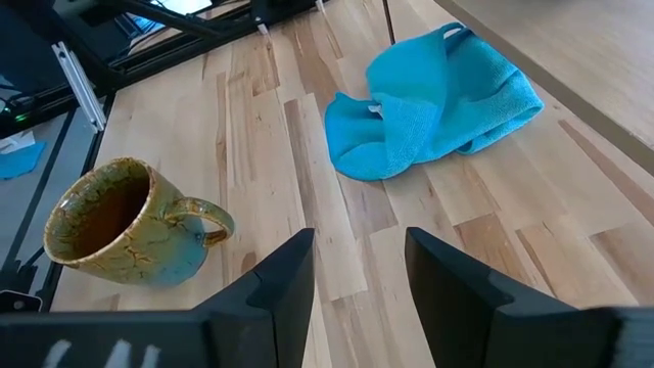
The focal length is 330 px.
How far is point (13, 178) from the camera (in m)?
0.55
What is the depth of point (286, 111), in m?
0.45
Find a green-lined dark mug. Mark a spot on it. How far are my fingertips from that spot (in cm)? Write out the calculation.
Where the fingertips would meet: at (366, 241), depth: about 10.9 cm
Green-lined dark mug: at (126, 234), depth: about 24.9 cm
Forward = object depth - fingertip depth = 24.9 - 10.9 = 14.0 cm
Right of the fingertips: about -16.7 cm
Down from the fingertips: about 1.9 cm
Distance = sqrt(forward^2 + right^2 + down^2) = sqrt(14.0^2 + (-16.7)^2 + 1.9^2) = 21.9 cm
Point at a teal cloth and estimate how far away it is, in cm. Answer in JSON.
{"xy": [455, 97], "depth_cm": 34.5}
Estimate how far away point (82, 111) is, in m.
0.61
